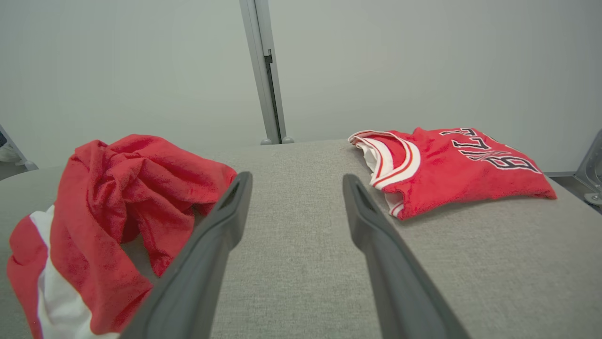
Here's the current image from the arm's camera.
measured depth of the spot at (490, 255): 19.8 cm.
range to the spot at (182, 84): 65.4 cm.
true distance the spot at (377, 70) to the spot at (182, 84): 54.5 cm.
viewer distance to the spot at (377, 70): 60.3 cm.
